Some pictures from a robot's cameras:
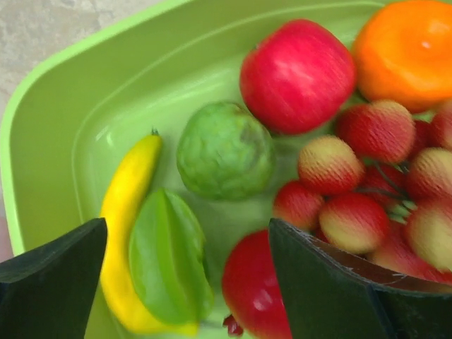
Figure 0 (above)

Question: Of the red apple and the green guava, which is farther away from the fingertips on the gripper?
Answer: red apple

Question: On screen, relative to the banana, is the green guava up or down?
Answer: up

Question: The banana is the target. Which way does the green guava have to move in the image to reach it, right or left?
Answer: left

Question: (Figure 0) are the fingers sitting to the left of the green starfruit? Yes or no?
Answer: No

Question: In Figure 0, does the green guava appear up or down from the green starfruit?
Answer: up

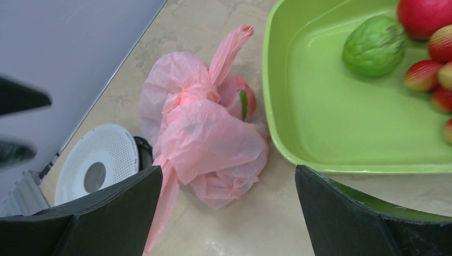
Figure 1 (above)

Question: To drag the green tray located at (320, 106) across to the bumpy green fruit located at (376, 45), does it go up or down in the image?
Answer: up

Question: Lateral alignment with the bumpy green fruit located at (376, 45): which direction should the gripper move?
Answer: right

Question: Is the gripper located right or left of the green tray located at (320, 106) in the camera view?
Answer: left

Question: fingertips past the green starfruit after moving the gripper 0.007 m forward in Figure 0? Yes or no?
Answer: No

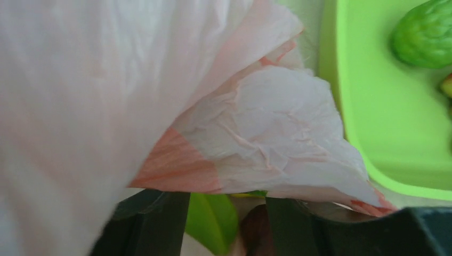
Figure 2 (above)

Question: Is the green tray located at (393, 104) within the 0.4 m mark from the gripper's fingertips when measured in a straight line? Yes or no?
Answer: Yes

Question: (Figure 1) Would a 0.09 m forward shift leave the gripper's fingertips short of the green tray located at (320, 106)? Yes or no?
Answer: Yes

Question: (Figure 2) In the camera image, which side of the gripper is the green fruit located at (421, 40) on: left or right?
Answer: right

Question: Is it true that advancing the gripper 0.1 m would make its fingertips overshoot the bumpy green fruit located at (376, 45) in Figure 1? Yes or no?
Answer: No

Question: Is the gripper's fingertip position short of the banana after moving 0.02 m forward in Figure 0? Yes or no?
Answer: Yes

